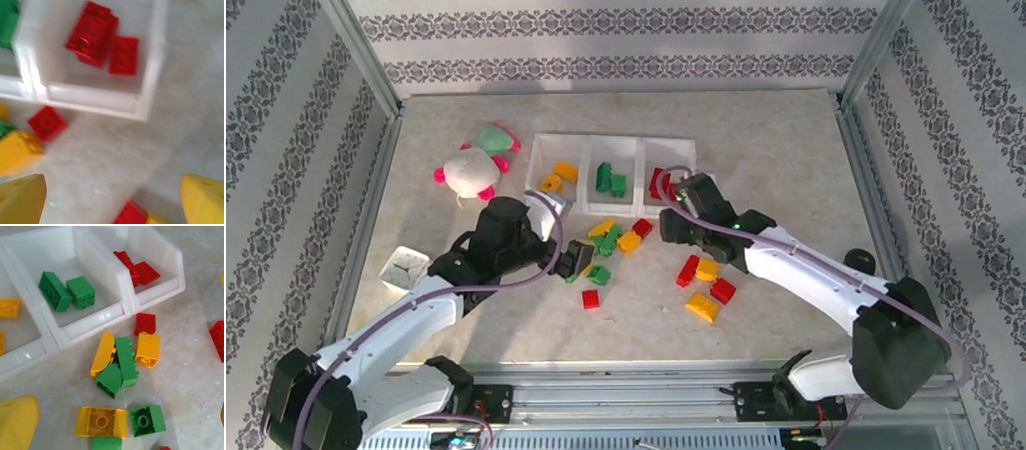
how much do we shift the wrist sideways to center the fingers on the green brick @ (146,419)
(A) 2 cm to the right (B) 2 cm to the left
A
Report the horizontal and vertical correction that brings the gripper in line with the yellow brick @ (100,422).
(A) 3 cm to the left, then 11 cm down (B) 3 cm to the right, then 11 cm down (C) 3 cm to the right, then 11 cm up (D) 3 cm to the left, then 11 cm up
A
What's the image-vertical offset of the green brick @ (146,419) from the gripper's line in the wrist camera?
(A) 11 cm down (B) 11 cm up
A
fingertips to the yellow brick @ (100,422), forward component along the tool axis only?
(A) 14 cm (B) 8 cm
B
